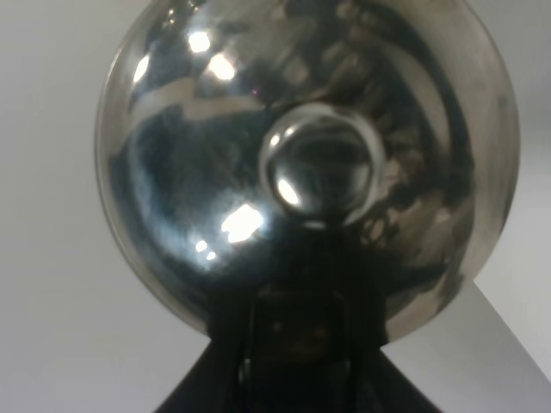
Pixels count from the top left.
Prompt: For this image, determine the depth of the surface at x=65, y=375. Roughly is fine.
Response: 27 cm

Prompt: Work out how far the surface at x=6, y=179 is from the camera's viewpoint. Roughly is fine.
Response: 27 cm

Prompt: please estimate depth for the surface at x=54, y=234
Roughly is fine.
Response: 28 cm

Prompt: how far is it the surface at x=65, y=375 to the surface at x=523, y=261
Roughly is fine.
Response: 25 cm

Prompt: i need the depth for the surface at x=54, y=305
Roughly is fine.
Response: 27 cm

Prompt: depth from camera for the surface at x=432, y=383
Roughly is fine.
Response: 32 cm

